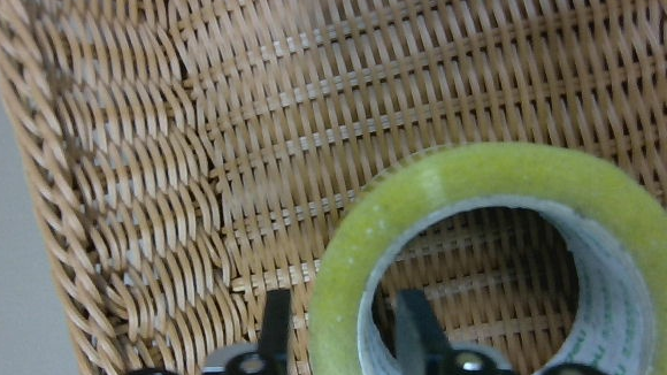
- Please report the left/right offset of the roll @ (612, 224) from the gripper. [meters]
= right: 0.075
